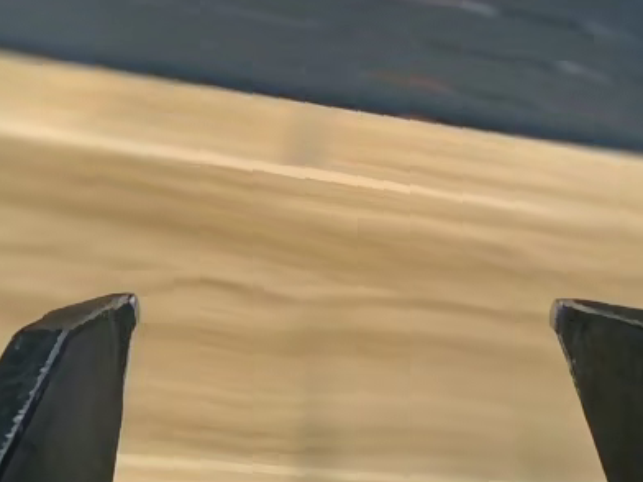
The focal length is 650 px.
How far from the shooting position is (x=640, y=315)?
3.41 inches

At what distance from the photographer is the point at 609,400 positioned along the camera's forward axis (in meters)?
0.09

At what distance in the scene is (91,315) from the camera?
8.4cm

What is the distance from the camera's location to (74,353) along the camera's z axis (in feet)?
0.25

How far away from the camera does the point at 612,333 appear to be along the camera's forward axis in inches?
3.55
